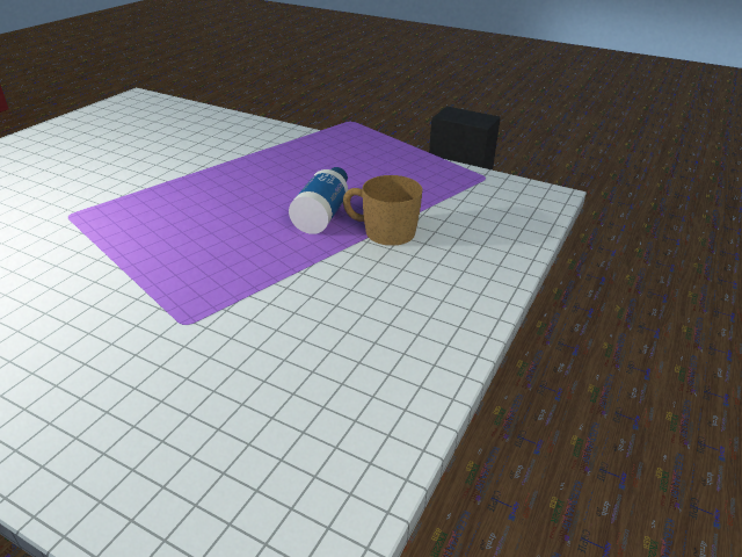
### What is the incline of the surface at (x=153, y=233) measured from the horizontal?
about 0°

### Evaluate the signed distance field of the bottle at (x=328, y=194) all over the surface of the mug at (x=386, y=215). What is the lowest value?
about 0.4 inches

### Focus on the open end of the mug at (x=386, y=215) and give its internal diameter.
about 3.0 inches

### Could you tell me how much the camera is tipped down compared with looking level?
about 36°

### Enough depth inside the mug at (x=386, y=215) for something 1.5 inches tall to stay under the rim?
yes

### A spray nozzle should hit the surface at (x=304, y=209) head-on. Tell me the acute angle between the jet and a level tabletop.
about 0°

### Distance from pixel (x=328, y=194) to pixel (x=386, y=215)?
about 3.7 inches

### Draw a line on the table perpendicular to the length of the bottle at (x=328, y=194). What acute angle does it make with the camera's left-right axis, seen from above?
about 16°

